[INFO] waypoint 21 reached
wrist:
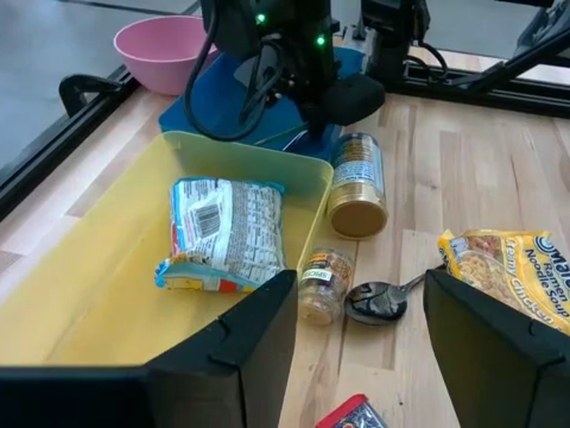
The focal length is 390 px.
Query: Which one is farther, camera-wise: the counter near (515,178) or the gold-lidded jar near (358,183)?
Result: counter
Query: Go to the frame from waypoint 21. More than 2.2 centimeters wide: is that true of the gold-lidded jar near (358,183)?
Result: Yes.
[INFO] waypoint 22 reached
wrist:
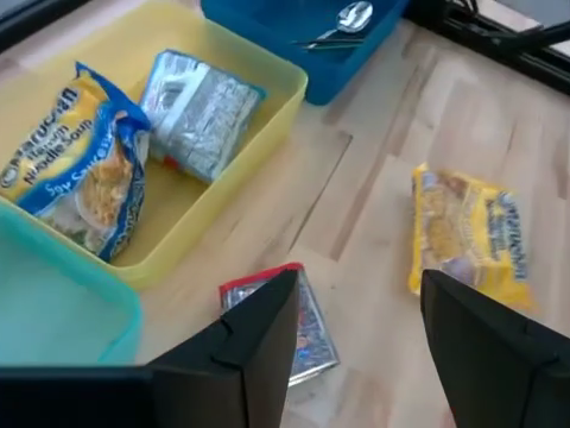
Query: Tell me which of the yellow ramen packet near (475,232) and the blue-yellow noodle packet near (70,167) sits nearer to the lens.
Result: blue-yellow noodle packet
